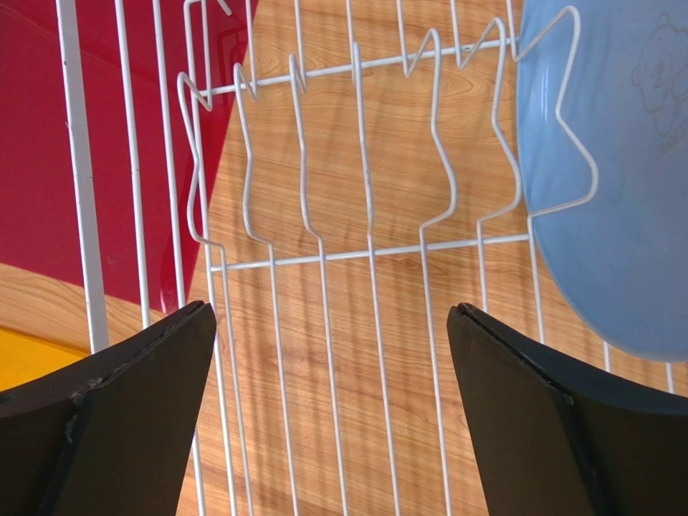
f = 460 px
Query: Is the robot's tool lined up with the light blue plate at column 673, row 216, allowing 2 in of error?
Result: no
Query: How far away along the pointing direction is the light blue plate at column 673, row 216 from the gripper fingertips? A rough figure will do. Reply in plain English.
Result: Measured along the approach axis, the fingertips are short of the light blue plate at column 673, row 216 by 4 cm.
